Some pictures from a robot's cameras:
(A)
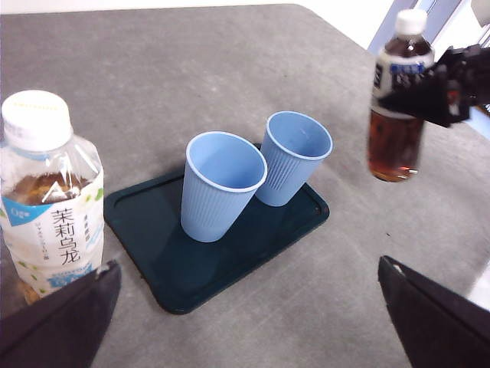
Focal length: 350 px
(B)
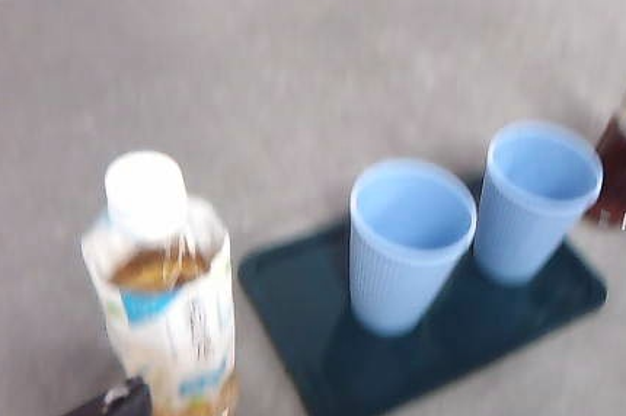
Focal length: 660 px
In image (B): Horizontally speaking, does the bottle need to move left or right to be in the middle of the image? right
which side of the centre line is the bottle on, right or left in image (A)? left
